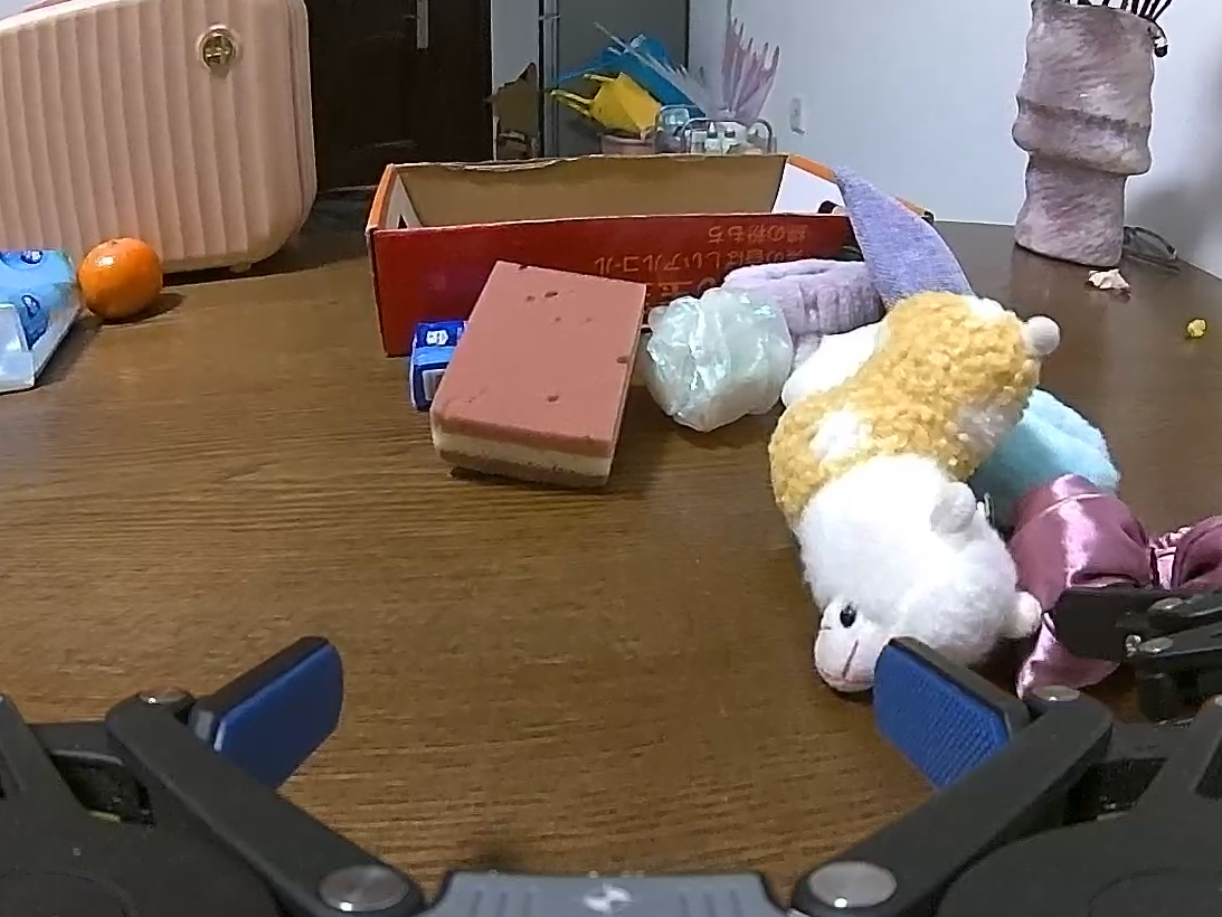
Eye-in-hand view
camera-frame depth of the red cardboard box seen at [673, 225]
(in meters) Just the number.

0.44

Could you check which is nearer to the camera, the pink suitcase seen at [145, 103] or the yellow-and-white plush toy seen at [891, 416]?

yellow-and-white plush toy

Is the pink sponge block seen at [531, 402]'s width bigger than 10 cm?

No.

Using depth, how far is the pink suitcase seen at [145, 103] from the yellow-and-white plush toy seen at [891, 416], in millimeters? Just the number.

554

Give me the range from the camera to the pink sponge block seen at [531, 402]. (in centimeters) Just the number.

31

